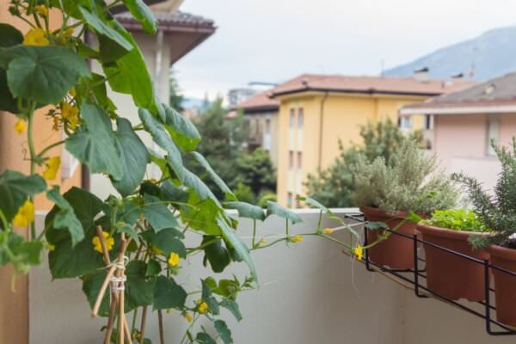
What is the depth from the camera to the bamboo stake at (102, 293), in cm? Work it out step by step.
Edges: (114, 264), (92, 316)
True size across the line of sight ≈ 7.4 cm
Apparent size = √((114 - 92)² + (316 - 264)²) = 56 px
Focal length ≈ 600 px
Depth = focal length · true size / apparent size = 600 · 7.4 / 56 = 79.3 cm
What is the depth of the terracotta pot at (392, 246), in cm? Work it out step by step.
Edges: (399, 212), (399, 270)
True size across the line of sight ≈ 14.4 cm
Apparent size = 270 - 212 = 58 px
Depth = focal length · true size / apparent size = 600 · 14.4 / 58 = 149.0 cm
